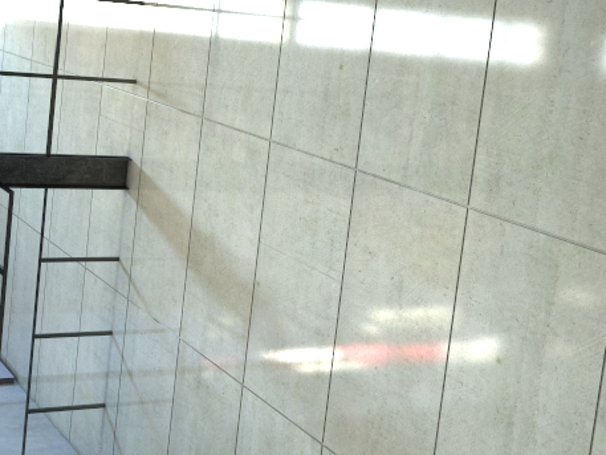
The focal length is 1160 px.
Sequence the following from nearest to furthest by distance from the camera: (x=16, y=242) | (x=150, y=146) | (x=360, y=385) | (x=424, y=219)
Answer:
1. (x=424, y=219)
2. (x=360, y=385)
3. (x=150, y=146)
4. (x=16, y=242)

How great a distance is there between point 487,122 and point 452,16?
855 millimetres

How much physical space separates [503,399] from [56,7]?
698 centimetres

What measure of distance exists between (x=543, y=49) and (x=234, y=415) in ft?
16.7

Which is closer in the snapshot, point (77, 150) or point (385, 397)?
point (385, 397)

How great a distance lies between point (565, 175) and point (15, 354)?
11274 millimetres

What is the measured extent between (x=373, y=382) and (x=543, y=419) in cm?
185

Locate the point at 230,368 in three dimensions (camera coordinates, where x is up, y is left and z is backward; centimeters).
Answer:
(-131, 69, -1105)

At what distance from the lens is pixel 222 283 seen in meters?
11.2

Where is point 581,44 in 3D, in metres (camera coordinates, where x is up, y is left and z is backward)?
(1.12, -1.69, -7.12)

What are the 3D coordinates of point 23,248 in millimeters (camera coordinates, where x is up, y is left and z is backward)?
(-299, 3984, -16444)

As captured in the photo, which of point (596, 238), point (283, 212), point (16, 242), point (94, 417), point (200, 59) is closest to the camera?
point (596, 238)

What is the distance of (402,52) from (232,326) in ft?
11.5

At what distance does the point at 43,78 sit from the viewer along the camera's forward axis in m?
12.4

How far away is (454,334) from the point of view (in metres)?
8.20

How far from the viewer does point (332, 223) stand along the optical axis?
31.2 feet

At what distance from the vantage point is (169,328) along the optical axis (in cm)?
1222

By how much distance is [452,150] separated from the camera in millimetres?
8189

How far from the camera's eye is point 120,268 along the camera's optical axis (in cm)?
1337

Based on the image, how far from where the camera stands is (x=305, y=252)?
9.88 metres

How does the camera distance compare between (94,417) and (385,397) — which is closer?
(385,397)

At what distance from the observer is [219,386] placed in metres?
11.2

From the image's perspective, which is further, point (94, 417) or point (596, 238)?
point (94, 417)
